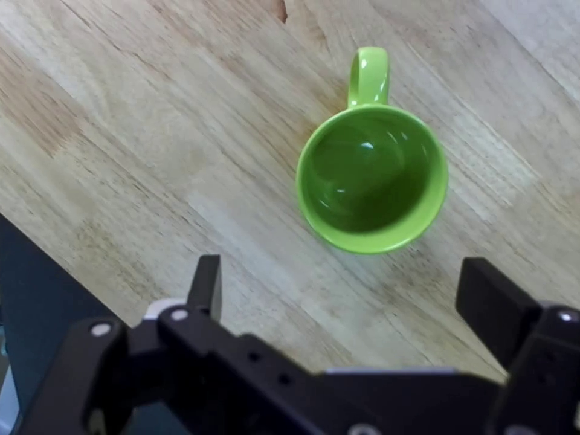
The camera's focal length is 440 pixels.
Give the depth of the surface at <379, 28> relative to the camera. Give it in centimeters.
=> About 32.9 cm from the camera.
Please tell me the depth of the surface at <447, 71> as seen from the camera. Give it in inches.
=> About 13.1 in from the camera.
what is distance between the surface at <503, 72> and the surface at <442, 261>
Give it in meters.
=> It's about 0.147 m.
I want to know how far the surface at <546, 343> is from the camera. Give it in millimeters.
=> Roughly 101 mm from the viewpoint.
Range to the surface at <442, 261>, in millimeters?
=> Depth: 365 mm.
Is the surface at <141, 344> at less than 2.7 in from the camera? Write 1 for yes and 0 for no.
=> 0
